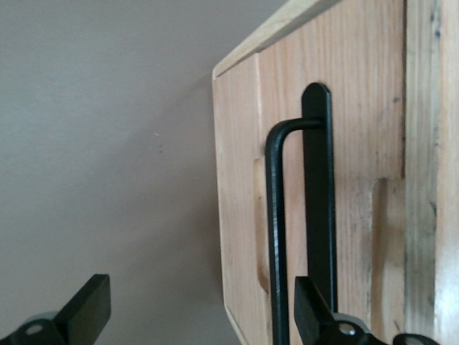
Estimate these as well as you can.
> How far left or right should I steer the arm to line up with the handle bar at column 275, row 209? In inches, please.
Right by 1.6 inches.
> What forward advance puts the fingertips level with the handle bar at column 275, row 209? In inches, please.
0.4 inches.
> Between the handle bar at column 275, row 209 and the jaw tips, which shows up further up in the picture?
The handle bar at column 275, row 209.
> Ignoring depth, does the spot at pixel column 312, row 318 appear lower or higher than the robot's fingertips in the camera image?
Lower.
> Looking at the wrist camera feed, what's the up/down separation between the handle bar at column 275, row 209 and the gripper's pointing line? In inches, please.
Up by 1.0 inches.
